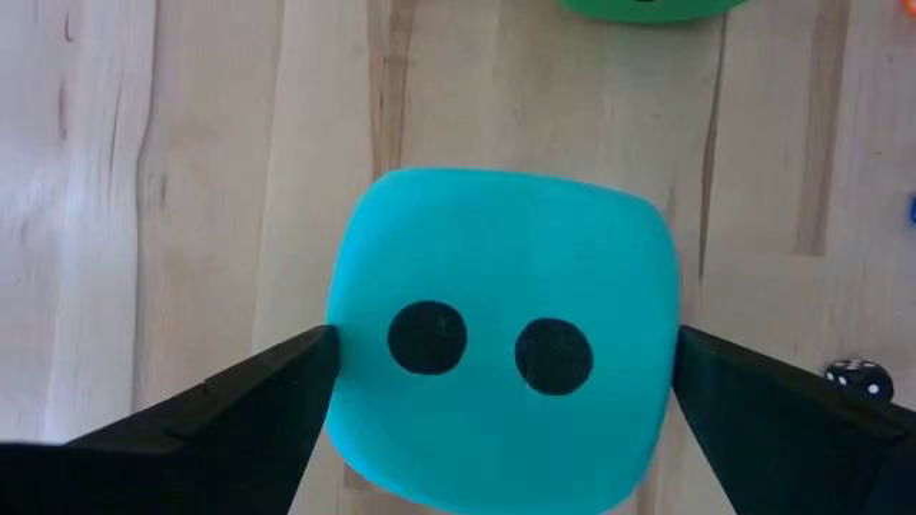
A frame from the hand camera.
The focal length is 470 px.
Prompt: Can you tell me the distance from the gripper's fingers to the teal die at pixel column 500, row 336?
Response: Approx. 0.3 centimetres

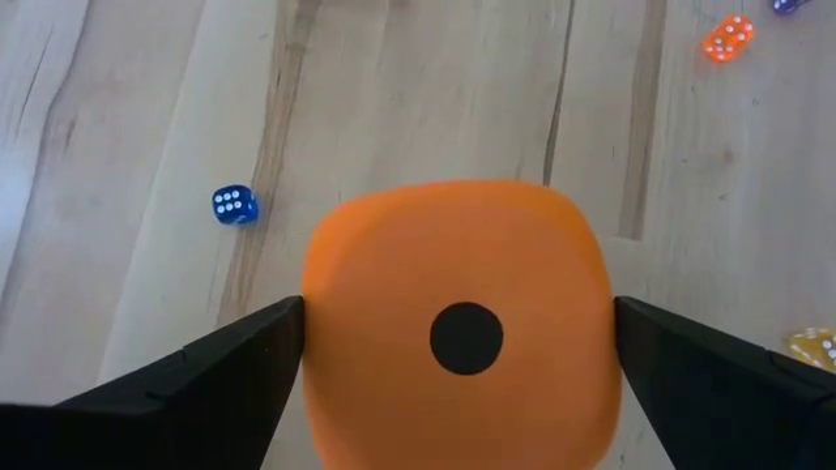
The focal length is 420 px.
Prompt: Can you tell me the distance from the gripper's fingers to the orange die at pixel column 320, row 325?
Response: Approx. 3.5 centimetres

